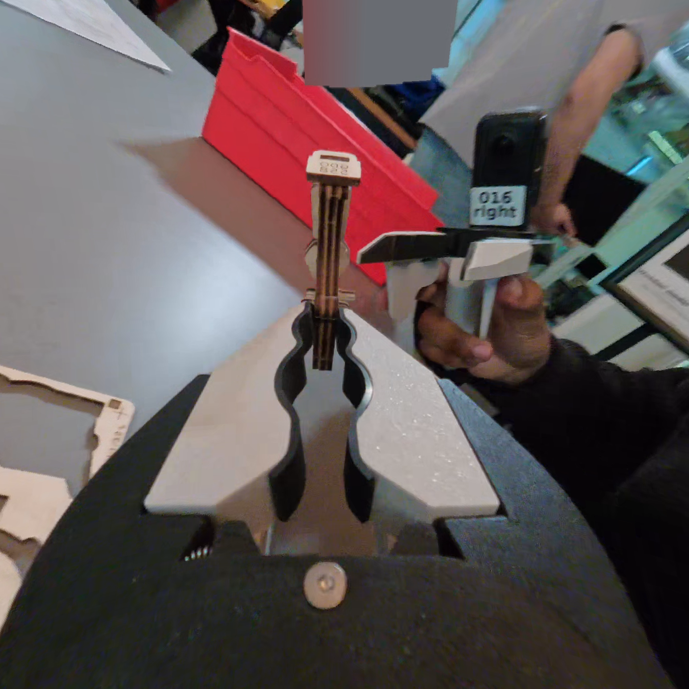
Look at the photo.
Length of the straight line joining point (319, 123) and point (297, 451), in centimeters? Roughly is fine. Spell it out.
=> thirty-seven centimetres
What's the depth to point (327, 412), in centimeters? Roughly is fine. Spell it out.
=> twenty-four centimetres
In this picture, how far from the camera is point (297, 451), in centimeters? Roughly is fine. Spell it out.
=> eight centimetres
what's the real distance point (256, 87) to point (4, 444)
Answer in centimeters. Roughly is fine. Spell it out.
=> thirty-seven centimetres
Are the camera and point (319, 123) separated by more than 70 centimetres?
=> no
